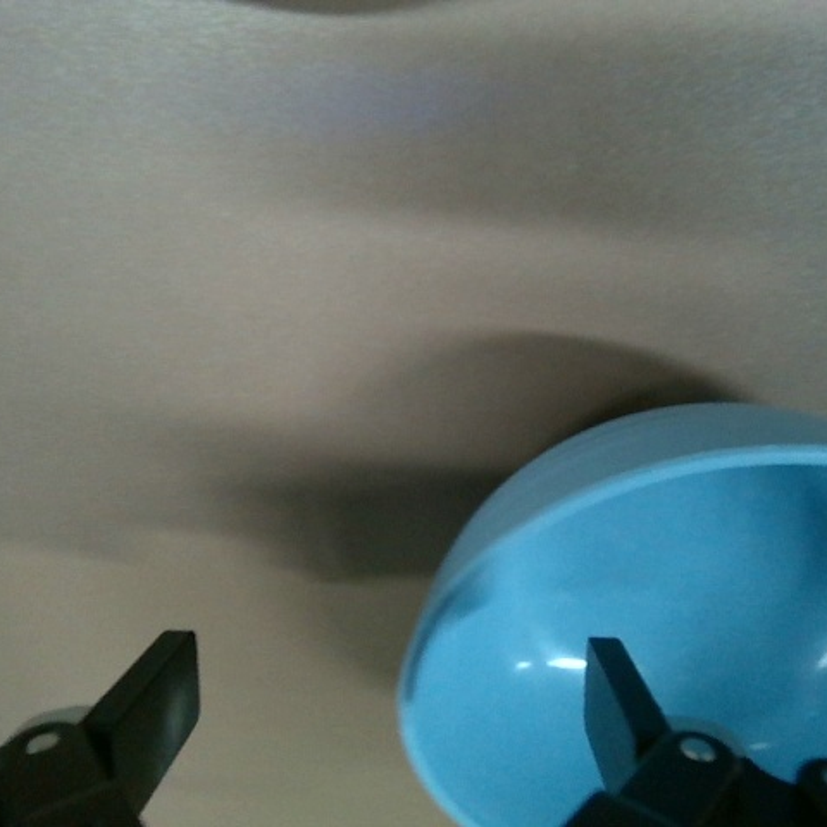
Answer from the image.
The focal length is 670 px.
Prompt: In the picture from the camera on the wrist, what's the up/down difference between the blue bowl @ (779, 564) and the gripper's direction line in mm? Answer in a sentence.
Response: Viewed through the wrist-mounted camera, the blue bowl is displaced vertically from the gripper's boresight by 21 millimetres up.

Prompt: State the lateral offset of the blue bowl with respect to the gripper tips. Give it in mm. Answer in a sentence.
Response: I need to move sideways to line up with the blue bowl, and the move is 105 millimetres to the right.

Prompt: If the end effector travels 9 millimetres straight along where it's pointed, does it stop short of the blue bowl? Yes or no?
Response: yes

